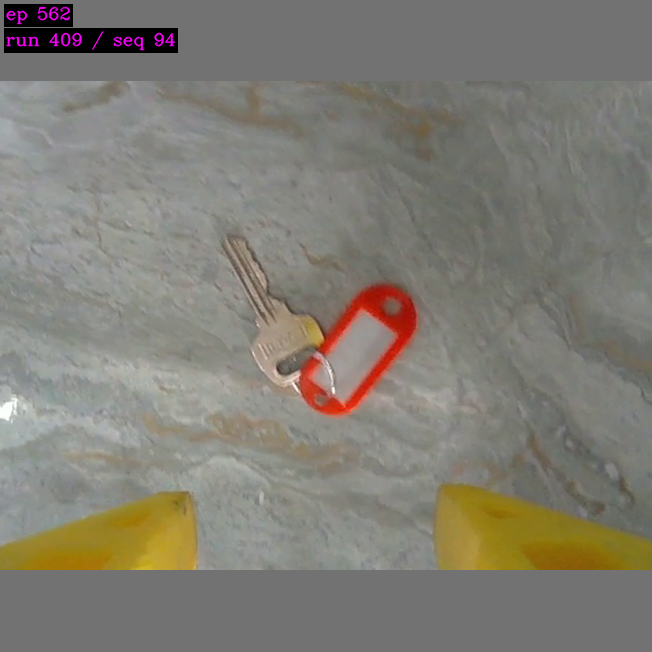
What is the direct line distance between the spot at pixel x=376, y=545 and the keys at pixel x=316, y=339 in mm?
80

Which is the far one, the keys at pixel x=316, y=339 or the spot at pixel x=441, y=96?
keys at pixel x=316, y=339

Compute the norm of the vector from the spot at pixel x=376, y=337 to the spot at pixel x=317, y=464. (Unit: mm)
52

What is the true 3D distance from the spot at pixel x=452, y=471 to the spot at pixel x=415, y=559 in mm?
38

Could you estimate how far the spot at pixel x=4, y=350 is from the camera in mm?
199

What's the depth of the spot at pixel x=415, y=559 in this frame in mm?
195

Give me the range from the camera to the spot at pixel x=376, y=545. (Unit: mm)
196

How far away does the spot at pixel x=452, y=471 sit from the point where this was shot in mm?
183

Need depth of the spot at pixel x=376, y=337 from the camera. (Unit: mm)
174

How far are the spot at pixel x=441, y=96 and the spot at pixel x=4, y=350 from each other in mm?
179

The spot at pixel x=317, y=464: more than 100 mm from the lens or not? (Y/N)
Y.

